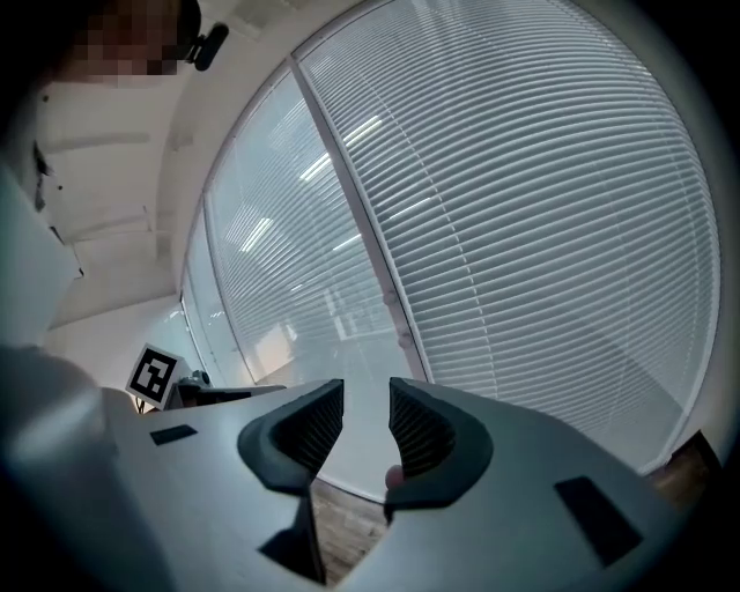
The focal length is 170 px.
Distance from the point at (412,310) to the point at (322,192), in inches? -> 15.9
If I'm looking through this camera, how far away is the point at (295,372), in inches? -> 26.7
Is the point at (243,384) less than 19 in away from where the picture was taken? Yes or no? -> No
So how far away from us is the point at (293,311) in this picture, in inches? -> 23.7
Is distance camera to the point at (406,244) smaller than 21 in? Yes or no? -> Yes
